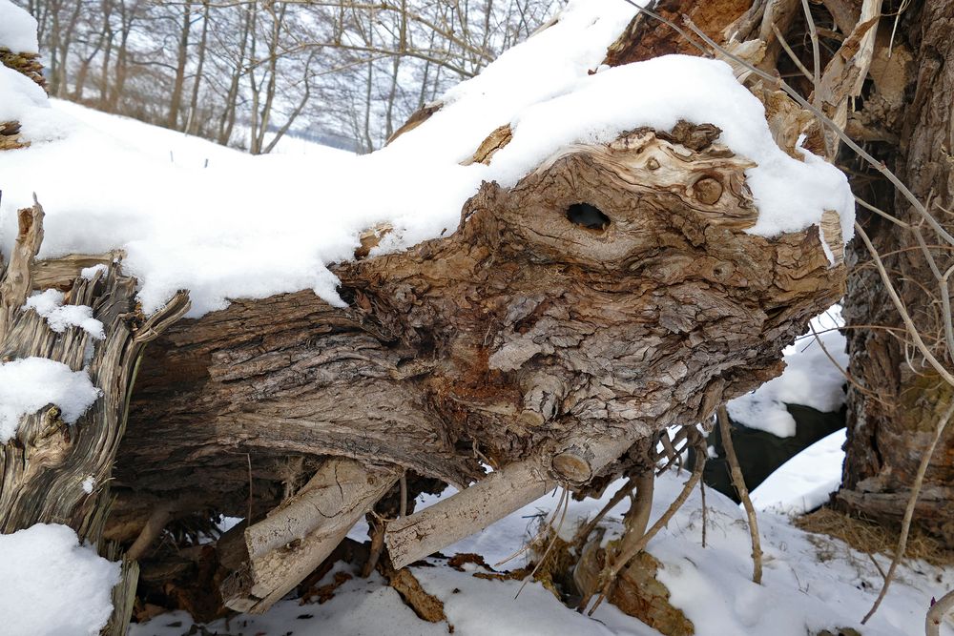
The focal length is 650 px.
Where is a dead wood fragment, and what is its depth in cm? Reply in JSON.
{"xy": [303, 532], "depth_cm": 109.1}
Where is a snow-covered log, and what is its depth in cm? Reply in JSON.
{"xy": [494, 341], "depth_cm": 105.8}
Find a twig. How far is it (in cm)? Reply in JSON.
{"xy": [741, 492], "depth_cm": 149.0}
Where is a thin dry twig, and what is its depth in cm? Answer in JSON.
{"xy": [653, 530], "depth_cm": 134.3}
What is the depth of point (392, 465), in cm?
116.5
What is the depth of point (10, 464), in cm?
88.8
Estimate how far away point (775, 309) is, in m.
0.934
